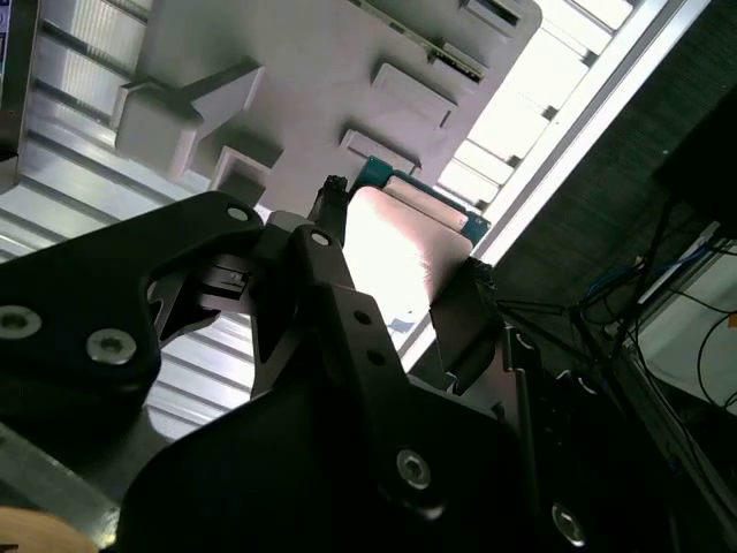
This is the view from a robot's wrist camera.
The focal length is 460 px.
Of pixel (717,398) and pixel (519,121), the one sitting further away is pixel (717,398).
The estimated depth of pixel (115,281) from the camera is 7 cm.
Measured from the camera, pixel (592,166) is 117 cm away.
